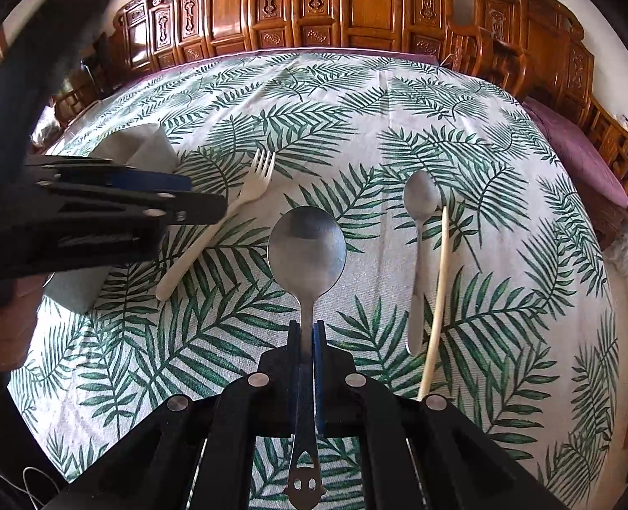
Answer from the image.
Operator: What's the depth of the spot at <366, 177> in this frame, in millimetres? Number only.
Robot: 219
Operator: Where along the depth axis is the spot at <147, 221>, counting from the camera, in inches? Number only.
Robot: 3
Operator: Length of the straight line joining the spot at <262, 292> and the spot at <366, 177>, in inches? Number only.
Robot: 5
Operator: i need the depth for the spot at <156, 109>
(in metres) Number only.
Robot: 0.38
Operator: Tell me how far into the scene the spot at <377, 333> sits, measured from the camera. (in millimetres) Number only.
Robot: 147
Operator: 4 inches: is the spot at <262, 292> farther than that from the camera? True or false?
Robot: True.
